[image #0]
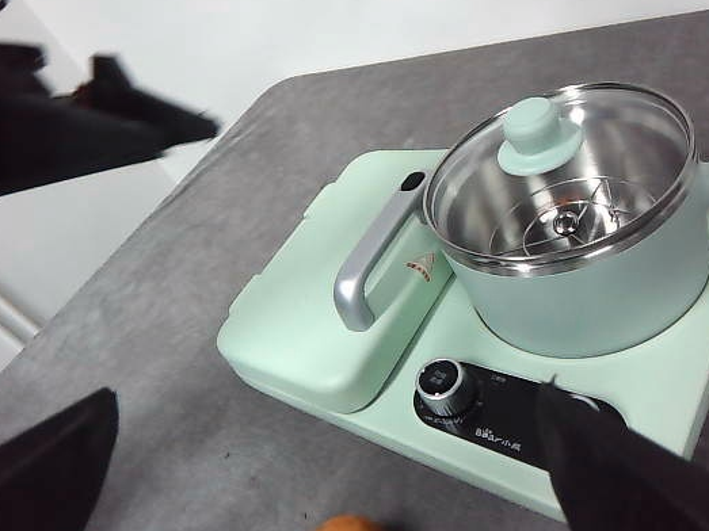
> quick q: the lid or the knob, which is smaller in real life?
knob
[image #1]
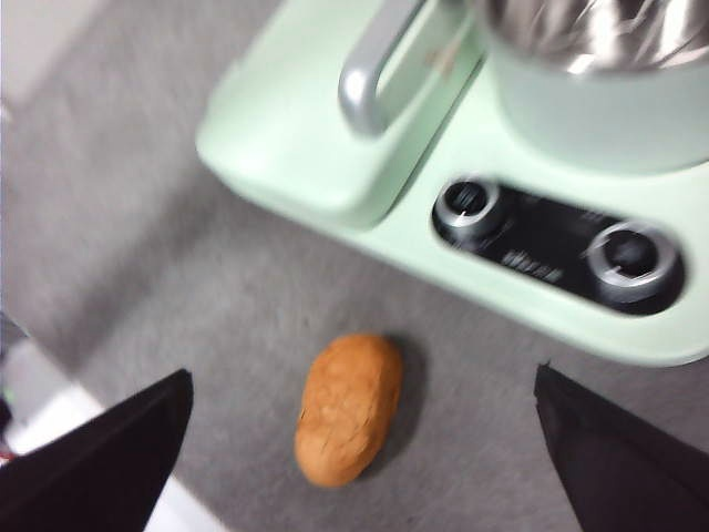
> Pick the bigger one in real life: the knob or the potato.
potato
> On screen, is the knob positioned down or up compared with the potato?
up
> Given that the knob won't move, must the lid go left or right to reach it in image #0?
left
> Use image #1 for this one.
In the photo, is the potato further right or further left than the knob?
left
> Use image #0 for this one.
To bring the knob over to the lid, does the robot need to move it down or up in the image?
up
